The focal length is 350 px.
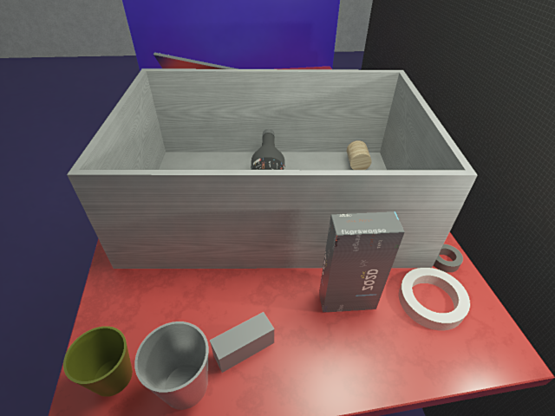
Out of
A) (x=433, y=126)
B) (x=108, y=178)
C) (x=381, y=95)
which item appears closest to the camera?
(x=108, y=178)

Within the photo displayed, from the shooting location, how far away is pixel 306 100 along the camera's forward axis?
0.849 meters

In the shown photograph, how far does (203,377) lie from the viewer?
0.448 m

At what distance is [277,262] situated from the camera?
65.1 centimetres

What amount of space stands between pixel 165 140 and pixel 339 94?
18.06 inches

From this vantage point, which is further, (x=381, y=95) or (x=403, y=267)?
(x=381, y=95)

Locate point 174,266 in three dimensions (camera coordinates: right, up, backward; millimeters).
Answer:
(-192, -109, -657)

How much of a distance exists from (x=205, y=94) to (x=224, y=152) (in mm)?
163

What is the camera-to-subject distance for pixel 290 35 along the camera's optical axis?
1308mm

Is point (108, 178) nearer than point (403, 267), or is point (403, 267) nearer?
point (108, 178)

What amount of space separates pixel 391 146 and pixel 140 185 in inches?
23.48

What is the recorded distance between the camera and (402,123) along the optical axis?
784 mm

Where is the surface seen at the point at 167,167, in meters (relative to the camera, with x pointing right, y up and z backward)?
(-0.277, 0.102, -0.891)

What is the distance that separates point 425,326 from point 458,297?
78mm

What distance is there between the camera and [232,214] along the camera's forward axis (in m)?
0.568

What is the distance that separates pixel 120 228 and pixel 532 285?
800mm

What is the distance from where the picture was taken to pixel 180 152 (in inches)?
37.16

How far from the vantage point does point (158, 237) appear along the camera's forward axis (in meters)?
0.602

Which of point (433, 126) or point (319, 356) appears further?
point (433, 126)

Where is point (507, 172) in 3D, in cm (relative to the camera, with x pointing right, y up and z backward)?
(49.0, 7.7, -75.0)

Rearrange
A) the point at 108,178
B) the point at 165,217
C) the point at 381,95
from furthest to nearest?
1. the point at 381,95
2. the point at 165,217
3. the point at 108,178

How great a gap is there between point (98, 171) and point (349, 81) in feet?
1.897

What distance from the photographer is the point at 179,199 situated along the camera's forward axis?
0.546 metres
